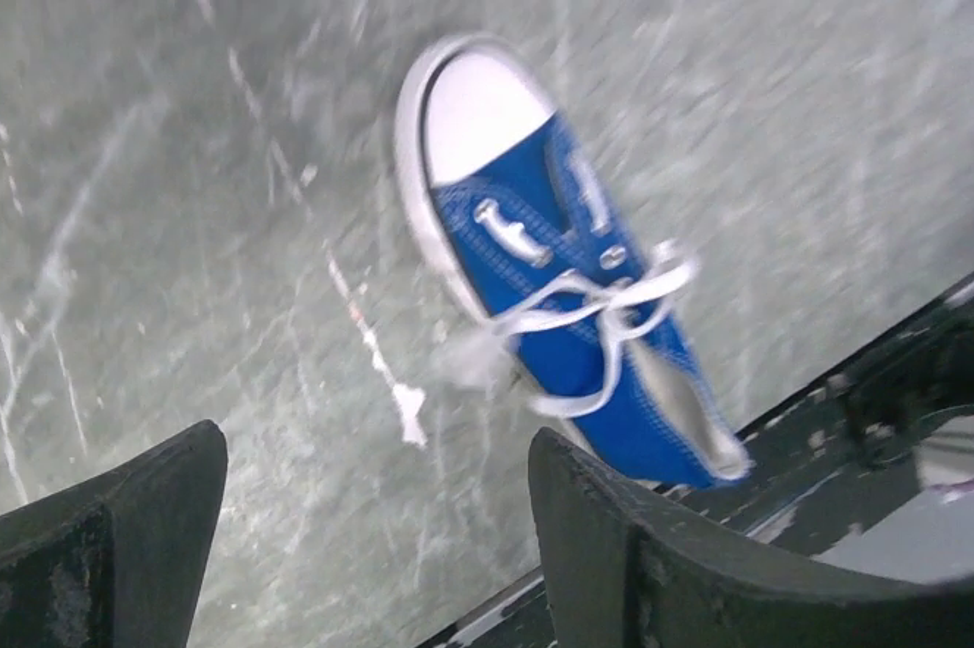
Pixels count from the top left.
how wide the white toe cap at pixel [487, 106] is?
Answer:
5.4 centimetres
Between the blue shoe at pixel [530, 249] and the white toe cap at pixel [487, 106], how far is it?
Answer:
6.7 centimetres
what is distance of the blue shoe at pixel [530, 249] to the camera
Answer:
29.8 centimetres
